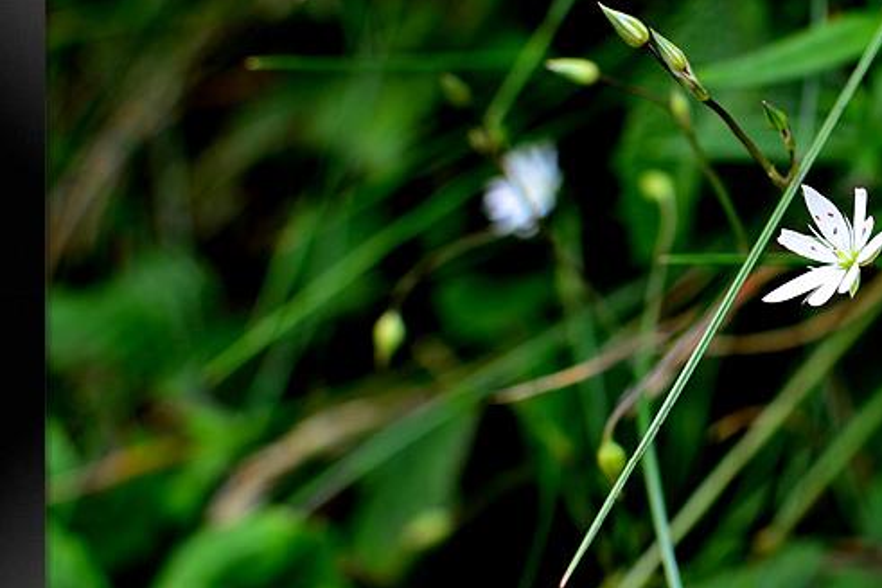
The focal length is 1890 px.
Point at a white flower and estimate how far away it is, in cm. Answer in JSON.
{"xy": [830, 250], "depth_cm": 18.1}
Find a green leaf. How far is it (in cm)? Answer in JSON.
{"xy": [252, 576], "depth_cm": 26.3}
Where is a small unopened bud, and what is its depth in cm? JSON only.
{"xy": [679, 65], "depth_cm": 16.4}
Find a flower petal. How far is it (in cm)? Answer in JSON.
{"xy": [802, 285], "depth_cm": 18.0}
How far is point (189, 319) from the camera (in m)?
0.297
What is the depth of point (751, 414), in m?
0.259
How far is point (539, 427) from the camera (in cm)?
26.7
